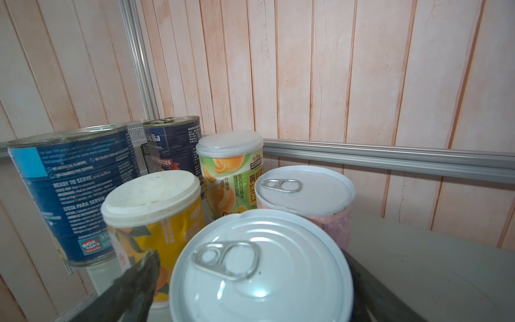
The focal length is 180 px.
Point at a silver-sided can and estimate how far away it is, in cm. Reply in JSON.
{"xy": [261, 266], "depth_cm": 7.7}
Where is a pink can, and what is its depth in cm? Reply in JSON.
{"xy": [313, 192], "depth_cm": 13.3}
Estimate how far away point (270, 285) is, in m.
0.069
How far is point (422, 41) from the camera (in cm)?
25.9
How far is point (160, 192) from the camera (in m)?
0.123
